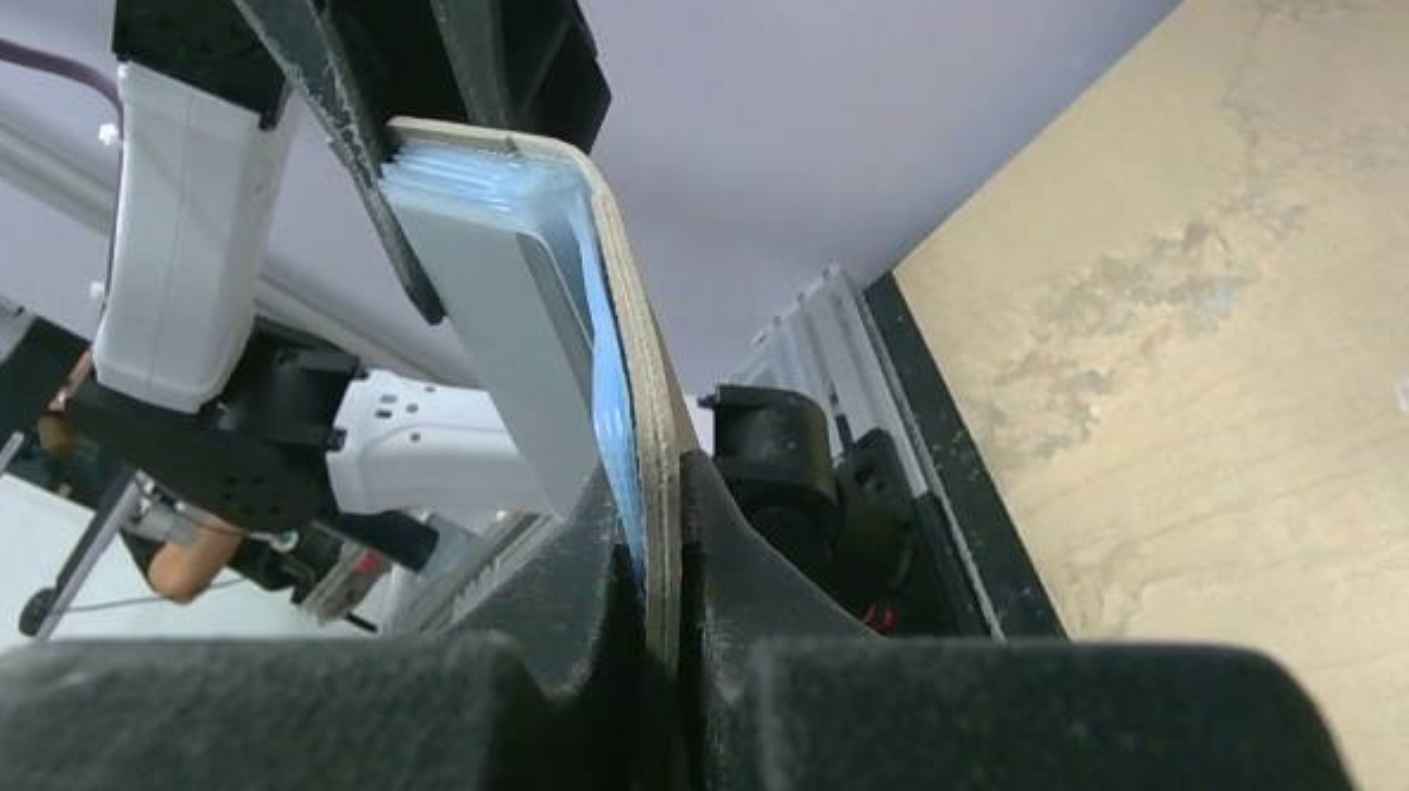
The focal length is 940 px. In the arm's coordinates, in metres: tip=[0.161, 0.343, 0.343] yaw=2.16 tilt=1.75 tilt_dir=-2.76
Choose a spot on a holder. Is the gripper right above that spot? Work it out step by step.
Holder: at (512, 317)
Where the gripper would land: below the picture
Gap right in the picture: about -0.012 m
Gap up in the picture: about 0.034 m
Picture right, in the arm's axes = (cos(yaw), sin(yaw)) = (cos(2.16), sin(2.16)) = (-0.556, 0.831)
Picture up, in the arm's axes = (-sin(yaw), cos(yaw)) = (-0.831, -0.556)
Move = gap right * picture right + gap up * picture up = -0.012 * (-0.556, 0.831) + 0.034 * (-0.831, -0.556) = (-0.022, -0.029) m
New position = tip + move = (0.161, 0.343) + (-0.022, -0.029) = (0.139, 0.314) m
Distance to move = sqrt((-0.022)^2 + (-0.029)^2) = 0.036 m
Lined up (within 0.02 m)? 0.036 >= 0.02, so no
